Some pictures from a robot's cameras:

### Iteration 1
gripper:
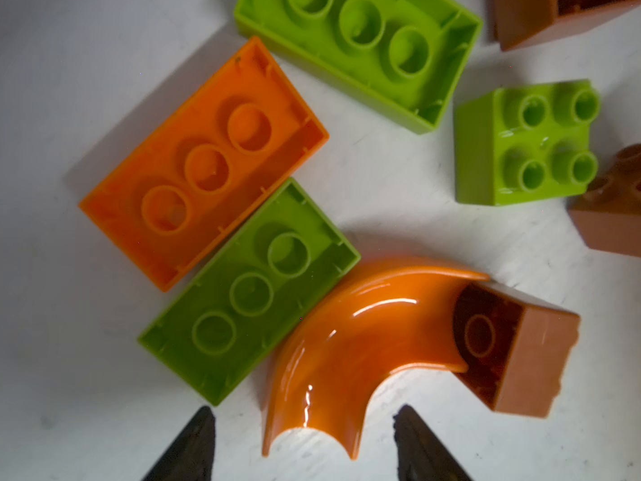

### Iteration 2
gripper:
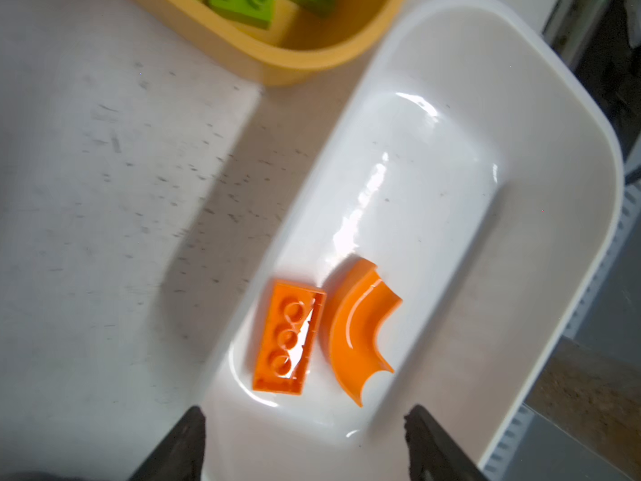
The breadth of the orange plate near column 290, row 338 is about 33 millimetres.
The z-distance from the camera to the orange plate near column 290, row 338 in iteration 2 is 190 millimetres.
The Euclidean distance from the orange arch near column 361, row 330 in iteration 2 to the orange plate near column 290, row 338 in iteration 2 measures 47 millimetres.
